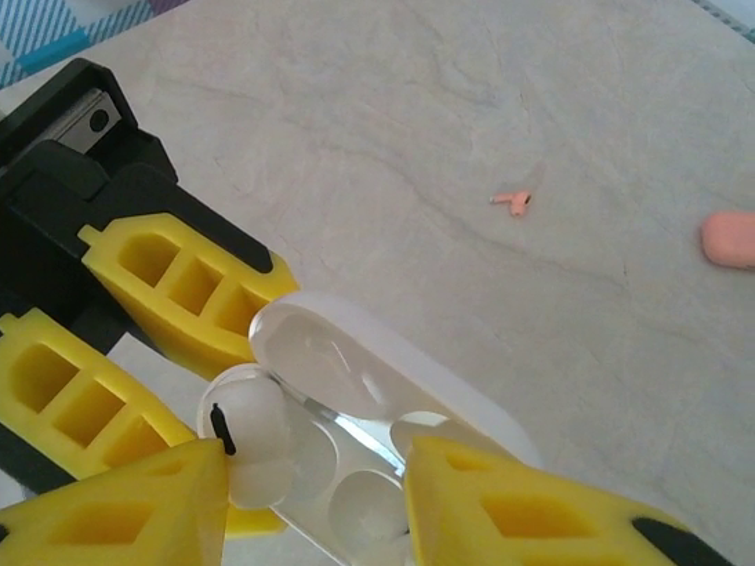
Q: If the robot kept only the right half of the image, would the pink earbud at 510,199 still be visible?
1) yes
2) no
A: 1
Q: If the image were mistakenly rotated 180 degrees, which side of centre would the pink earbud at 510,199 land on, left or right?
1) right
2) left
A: 2
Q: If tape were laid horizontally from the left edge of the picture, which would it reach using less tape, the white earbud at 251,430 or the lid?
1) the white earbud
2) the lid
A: 1
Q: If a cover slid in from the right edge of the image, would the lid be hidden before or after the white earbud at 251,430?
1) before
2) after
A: 1
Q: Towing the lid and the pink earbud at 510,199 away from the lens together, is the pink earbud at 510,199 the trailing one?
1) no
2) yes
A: 1
